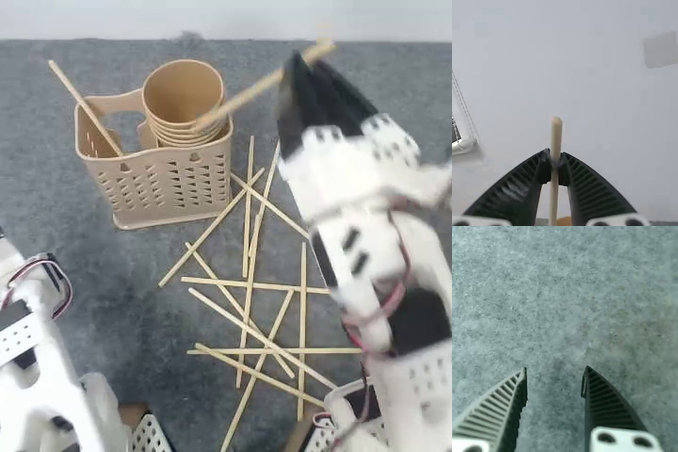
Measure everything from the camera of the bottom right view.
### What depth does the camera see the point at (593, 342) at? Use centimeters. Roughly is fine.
17cm

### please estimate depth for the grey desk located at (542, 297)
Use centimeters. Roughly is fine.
18cm

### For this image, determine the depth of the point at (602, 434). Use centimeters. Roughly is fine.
8cm

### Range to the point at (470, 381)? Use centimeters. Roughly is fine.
15cm

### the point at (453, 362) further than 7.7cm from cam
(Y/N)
Y

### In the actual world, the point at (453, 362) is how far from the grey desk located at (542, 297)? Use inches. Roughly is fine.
3in

